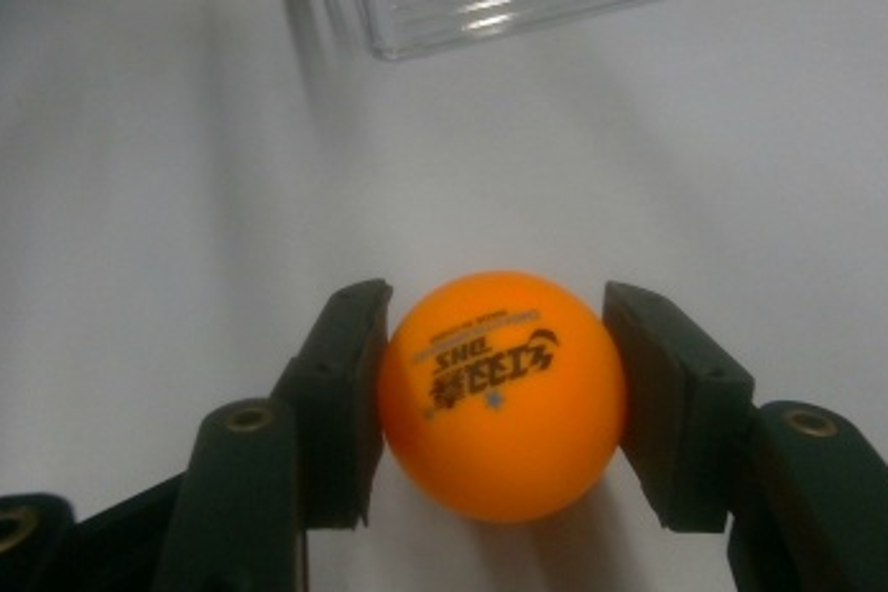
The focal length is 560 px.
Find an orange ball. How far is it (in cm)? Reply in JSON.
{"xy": [501, 394], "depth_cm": 6.2}
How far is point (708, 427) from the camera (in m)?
0.07
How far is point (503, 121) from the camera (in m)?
0.17
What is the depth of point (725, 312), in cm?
13.5
